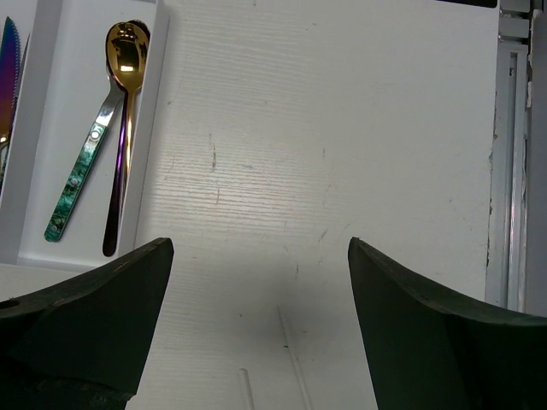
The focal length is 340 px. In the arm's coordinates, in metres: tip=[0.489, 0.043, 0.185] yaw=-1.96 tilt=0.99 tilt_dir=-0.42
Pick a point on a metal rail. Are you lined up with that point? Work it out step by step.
Metal rail: at (513, 171)
Spot straight below the gripper: (258, 245)
Gap right in the picture ≈ 0.270 m
Gap up in the picture ≈ 0.079 m
Picture right, in the arm's axes = (cos(yaw), sin(yaw)) = (cos(-1.96), sin(-1.96)) = (-0.379, -0.925)
Picture up, in the arm's axes = (-sin(yaw), cos(yaw)) = (0.925, -0.379)
Move = gap right × picture right + gap up × picture up = 0.270 × (-0.379, -0.925) + 0.079 × (0.925, -0.379) = (-0.029, -0.280) m
Goal = tip + move = (0.489, 0.043) + (-0.029, -0.280) = (0.460, -0.237) m
Distance to move = √((-0.029)² + (-0.280)²) = 0.281 m
Lined up (within 0.02 m)? 0.281 ≥ 0.02, so no
